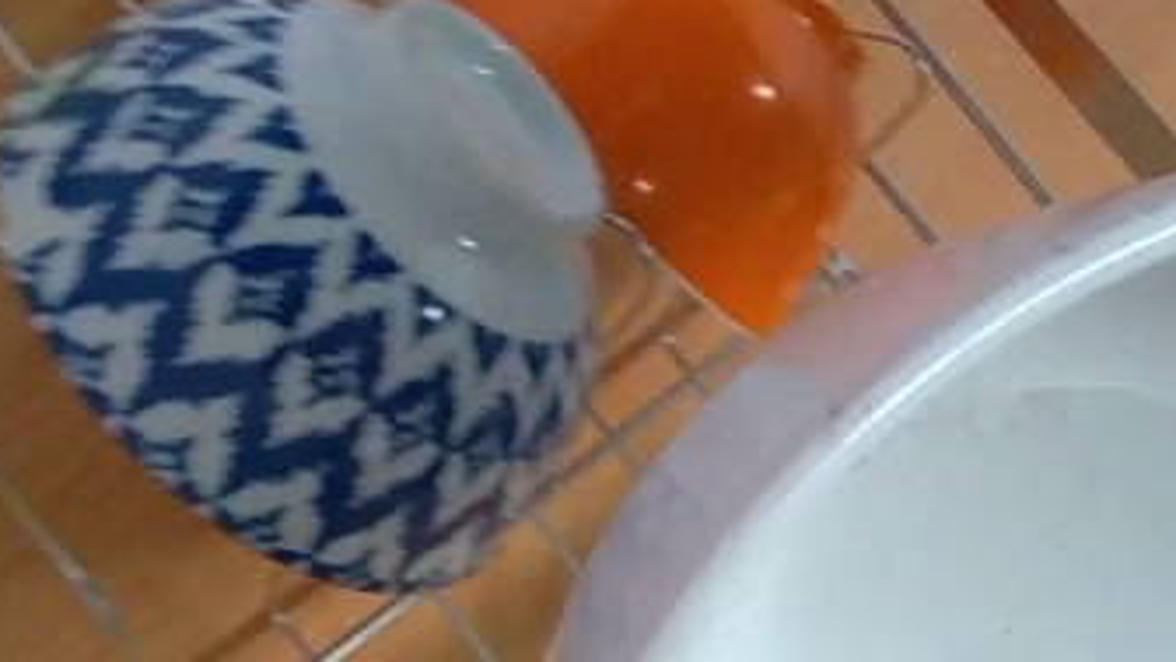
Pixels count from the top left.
For the white bowl near x=1114, y=656 versus the patterned bowl near x=299, y=215 in the camera frame, the vertical direction is down.
The horizontal direction the patterned bowl near x=299, y=215 must move in the image to reach the white bowl near x=1114, y=656 is right.
toward the patterned bowl near x=299, y=215, the camera-relative depth direction for the white bowl near x=1114, y=656: farther
